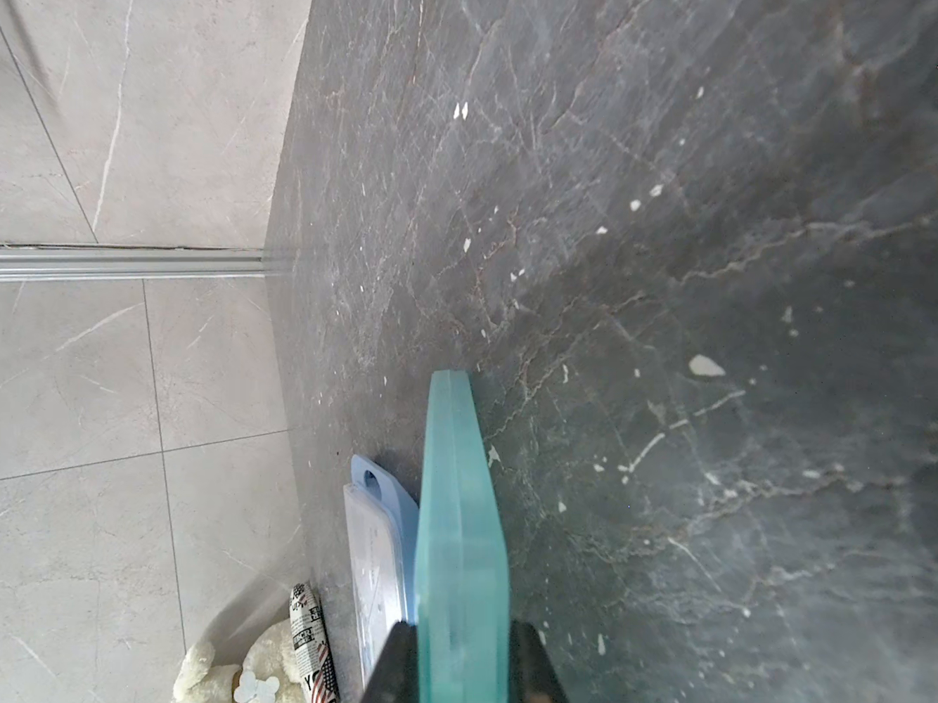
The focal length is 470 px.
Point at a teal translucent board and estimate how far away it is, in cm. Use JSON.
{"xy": [475, 691], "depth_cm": 8.2}
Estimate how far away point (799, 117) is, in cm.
9.7
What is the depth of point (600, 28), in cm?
13.8
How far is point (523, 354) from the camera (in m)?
0.188
